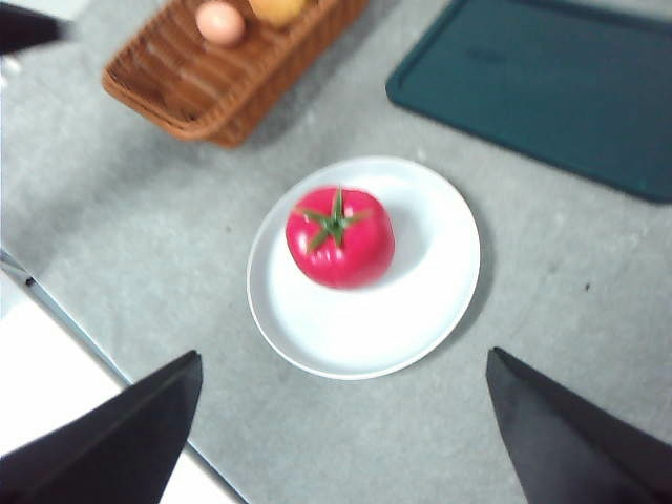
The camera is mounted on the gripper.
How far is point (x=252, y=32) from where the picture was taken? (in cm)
~53.7 cm
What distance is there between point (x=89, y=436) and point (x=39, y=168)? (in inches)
~23.2 in
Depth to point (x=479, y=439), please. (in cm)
~30.3 cm
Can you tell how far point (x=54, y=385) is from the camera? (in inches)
~16.7 in
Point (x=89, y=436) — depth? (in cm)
~8.1 cm
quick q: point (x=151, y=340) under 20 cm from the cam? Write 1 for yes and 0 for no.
0
